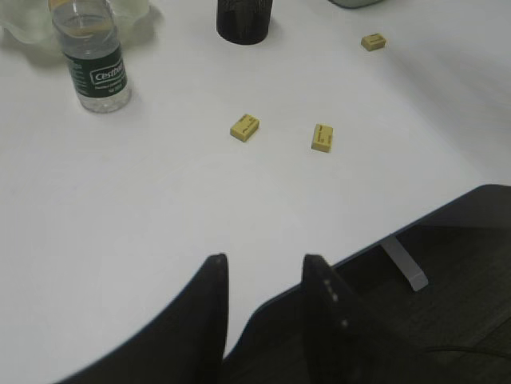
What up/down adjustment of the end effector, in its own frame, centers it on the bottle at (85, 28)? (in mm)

72 millimetres up

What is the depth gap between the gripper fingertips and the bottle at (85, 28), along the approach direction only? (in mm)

305 millimetres

